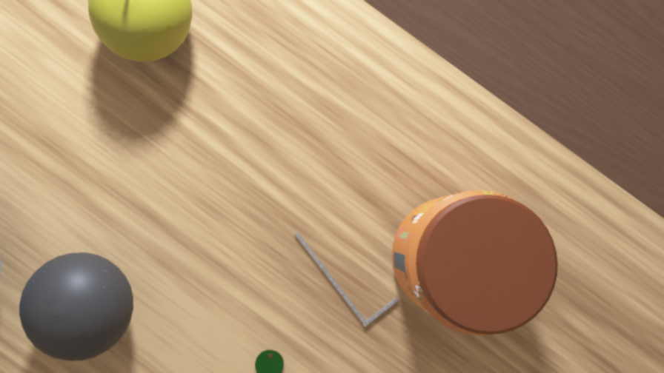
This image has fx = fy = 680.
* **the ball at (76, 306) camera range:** 40 centimeters
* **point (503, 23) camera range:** 134 centimeters
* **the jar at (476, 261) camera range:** 36 centimeters
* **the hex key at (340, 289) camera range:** 46 centimeters
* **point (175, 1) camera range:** 42 centimeters
